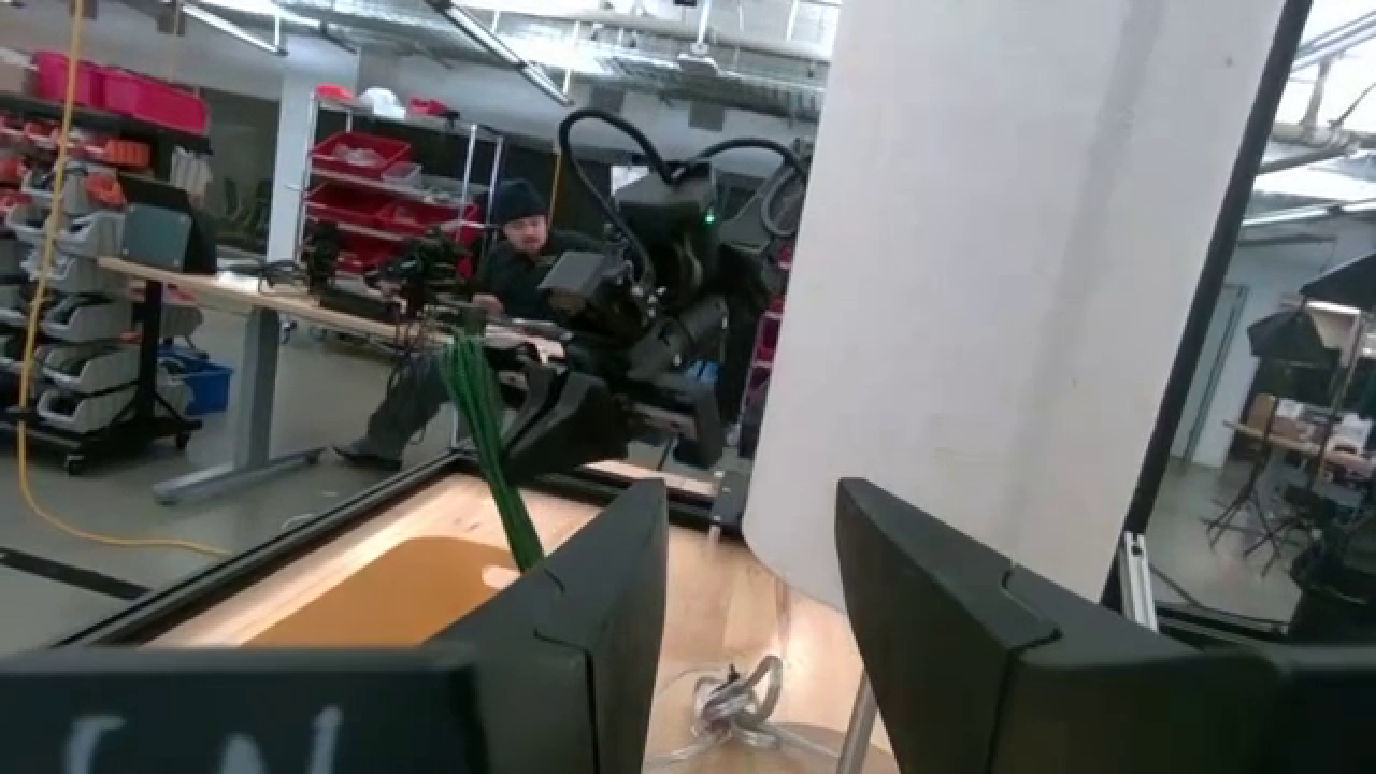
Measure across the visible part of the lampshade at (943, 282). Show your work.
Real size ≈ 13.9 cm
Edge pixels: (796, 255), (1182, 328)
Apparent size = √((1182 − 796)² + (328 − 255)²) = 393 px
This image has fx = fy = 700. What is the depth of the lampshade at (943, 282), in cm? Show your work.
Distance from the camera = focal length × real size ÷ apparent size = 700 × 13.9 ÷ 393 = 24.8 cm
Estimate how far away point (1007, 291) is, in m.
0.238
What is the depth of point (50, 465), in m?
2.511
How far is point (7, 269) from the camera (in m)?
2.484
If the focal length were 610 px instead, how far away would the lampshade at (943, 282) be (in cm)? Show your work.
Distance from the camera = focal length × real size ÷ apparent size = 610 × 13.9 ÷ 393 = 21.6 cm
